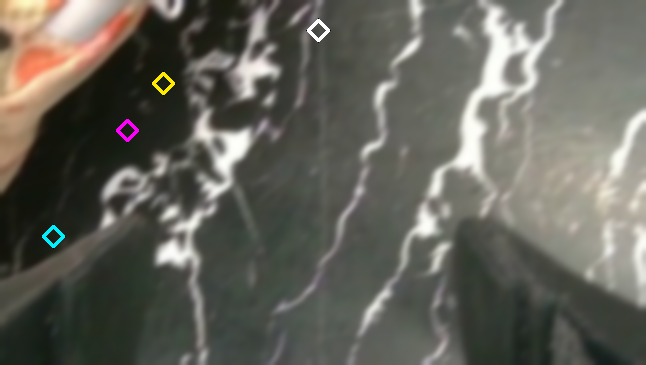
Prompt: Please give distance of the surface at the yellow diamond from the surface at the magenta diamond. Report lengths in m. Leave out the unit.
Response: 0.026

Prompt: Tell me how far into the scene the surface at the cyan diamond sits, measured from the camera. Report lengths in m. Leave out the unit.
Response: 0.324

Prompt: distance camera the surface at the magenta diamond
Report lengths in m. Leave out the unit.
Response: 0.317

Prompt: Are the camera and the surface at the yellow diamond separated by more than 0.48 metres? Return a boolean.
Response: False

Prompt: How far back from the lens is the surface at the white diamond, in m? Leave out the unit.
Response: 0.291

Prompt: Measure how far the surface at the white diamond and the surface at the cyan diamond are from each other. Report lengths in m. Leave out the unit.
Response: 0.149

